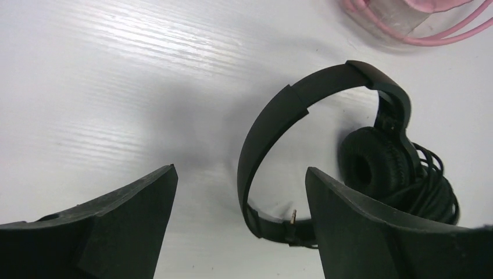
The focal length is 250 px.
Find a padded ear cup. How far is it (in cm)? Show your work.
Pixel: (374, 165)
Edges: (355, 131), (387, 195)
Size in the image = √((387 - 355)² + (195 - 131)²) = 72 px
Actual size ≈ 5.6 cm
Depth = focal length × actual size / size in the image = 250 × 5.6 / 72 = 19.4 cm
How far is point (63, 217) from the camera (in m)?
0.073
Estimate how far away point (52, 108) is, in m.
0.174
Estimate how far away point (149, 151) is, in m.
0.197
